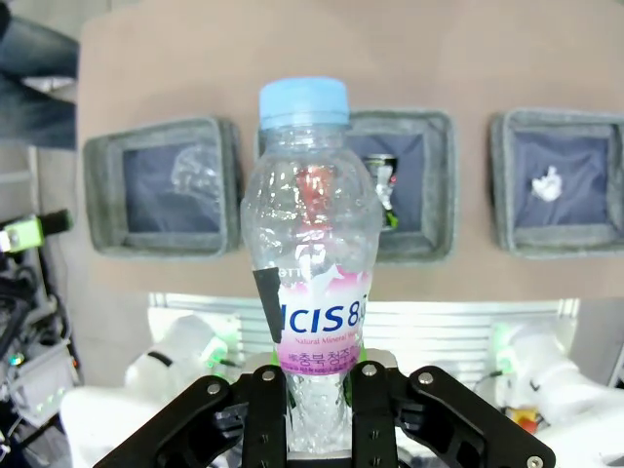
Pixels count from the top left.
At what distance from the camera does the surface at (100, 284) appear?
689 millimetres from the camera.
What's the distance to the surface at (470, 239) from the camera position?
Close to 550 millimetres.
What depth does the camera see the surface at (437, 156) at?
It's about 515 millimetres away.
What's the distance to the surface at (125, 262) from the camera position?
That's 665 millimetres.
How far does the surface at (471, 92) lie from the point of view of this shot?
Approximately 498 millimetres.
